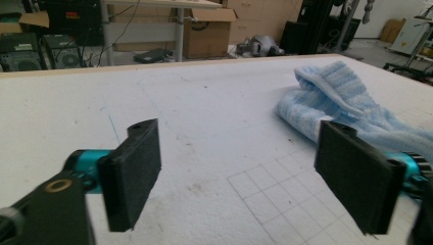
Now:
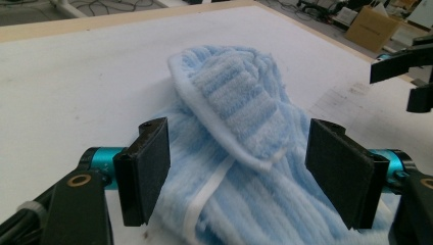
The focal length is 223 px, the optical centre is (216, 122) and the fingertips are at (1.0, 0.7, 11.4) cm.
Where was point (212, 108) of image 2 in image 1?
[328, 83]
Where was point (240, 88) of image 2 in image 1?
[344, 74]
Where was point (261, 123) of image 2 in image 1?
[357, 94]
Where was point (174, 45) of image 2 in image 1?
[286, 73]
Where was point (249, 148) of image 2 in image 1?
[350, 104]
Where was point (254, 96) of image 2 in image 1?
[352, 79]
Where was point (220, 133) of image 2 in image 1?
[332, 95]
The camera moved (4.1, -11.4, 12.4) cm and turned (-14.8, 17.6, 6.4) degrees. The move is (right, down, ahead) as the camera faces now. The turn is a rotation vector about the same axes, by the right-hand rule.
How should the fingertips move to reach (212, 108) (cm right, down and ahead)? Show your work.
Same point in image 1: (328, 83)
Lens distortion: small
Corrected for the turn = (328, 83) rotated by (14.8, -17.6, -6.4) degrees = (249, 18)
Parallax in y = 18 - 108 = -90 px
Pixels from centre = 18 - 122 = -104 px
Depth = (focal length * move down - pixels from centre * move ahead) / parallax = (223 * (-11.4) - (-104) * 12.4) / (-90) = (-2542.2 - (-1289.6)) / (-90) = -1252.6 / (-90) = 13.9 cm
Right of the camera = (x - centre x) * depth / focal length = (212 - 216) * 13.9 / 223 = -0.2 cm
Down from the camera = (y - centre y) * depth / focal length = (108 - 122) * 13.9 / 223 = -0.9 cm
From the fingertips = (right, down, depth) - fingertips = (-0.2, -0.9, 13.9) - (1.0, 0.7, 11.4) = (-1.2, -1.6, 2.5) cm
Between the fingers? no
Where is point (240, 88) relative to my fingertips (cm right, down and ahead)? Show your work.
Same point in image 1: (344, 74)
Lens distortion: small
Corrected for the turn = (344, 74) rotated by (14.8, -17.6, -6.4) degrees = (263, 8)
Parallax in y = 8 - 88 = -80 px
Pixels from centre = 8 - 122 = -114 px
Depth = (focal length * move down - pixels from centre * move ahead) / parallax = (223 * (-11.4) - (-114) * 12.4) / (-80) = (-2542.2 - (-1413.6)) / (-80) = -1128.6 / (-80) = 14.1 cm
Right of the camera = (x - centre x) * depth / focal length = (240 - 216) * 14.1 / 223 = 1.5 cm
Down from the camera = (y - centre y) * depth / focal length = (88 - 122) * 14.1 / 223 = -2.1 cm
From the fingertips = (right, down, depth) - fingertips = (1.5, -2.1, 14.1) - (1.0, 0.7, 11.4) = (0.5, -2.8, 2.7) cm
Between the fingers? no
